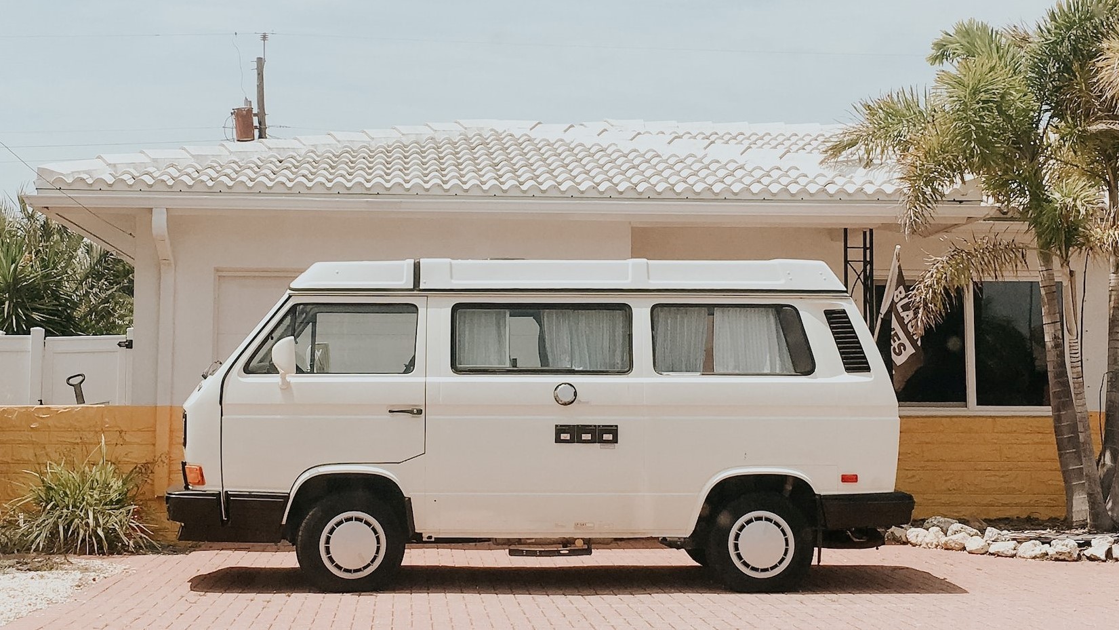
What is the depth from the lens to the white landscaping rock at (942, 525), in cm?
1106.2
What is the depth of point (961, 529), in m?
10.773
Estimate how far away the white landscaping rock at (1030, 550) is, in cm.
1010.9
